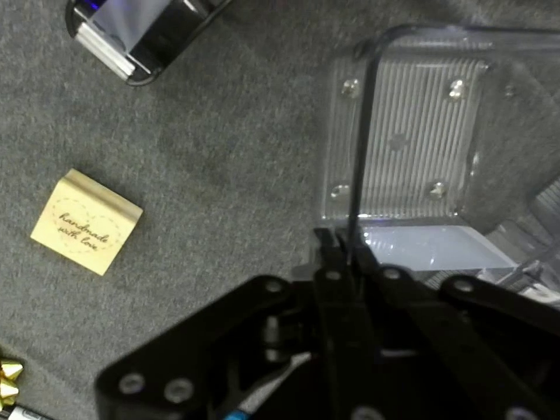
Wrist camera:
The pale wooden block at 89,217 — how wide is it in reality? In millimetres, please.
roughly 54 millimetres
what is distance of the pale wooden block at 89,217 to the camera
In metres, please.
roughly 0.279 metres
